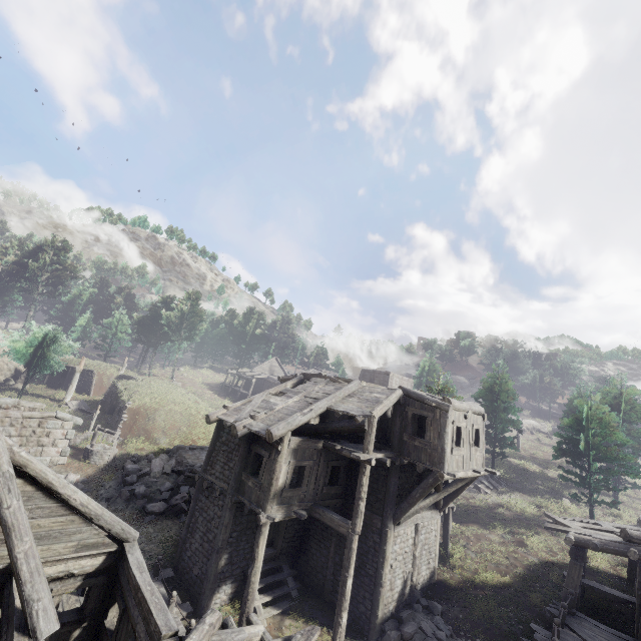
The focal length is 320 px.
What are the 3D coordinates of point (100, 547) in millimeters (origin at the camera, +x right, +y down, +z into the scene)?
(-6650, 6862, 9695)

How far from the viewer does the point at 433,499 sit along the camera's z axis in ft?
48.7

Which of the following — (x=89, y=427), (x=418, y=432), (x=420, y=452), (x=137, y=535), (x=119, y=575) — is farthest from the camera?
(x=89, y=427)

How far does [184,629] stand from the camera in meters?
11.2

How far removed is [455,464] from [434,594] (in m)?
7.33

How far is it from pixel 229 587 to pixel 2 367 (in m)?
39.4

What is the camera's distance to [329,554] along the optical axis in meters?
15.3

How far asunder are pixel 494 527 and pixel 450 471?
13.0 m

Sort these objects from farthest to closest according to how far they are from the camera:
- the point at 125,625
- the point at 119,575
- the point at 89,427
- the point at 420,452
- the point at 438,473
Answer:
the point at 89,427, the point at 420,452, the point at 438,473, the point at 119,575, the point at 125,625

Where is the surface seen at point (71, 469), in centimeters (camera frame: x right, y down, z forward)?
(-1592, 951, 2050)

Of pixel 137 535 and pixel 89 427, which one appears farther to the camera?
pixel 89 427

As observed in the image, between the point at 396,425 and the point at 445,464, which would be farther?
the point at 396,425

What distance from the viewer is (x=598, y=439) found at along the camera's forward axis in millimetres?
23281

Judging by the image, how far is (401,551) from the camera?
571 inches

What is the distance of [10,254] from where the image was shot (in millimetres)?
47781

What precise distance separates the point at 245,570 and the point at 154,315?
42671mm

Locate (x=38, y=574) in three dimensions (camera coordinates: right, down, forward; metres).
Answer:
(-6.09, 5.49, 6.93)

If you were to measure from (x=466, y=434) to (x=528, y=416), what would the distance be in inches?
3063

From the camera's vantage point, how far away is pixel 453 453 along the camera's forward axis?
541 inches

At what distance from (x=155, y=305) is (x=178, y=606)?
144 ft

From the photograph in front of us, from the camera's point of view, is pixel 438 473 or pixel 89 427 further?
pixel 89 427

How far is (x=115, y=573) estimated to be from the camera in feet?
33.4

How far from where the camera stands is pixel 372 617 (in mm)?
13141
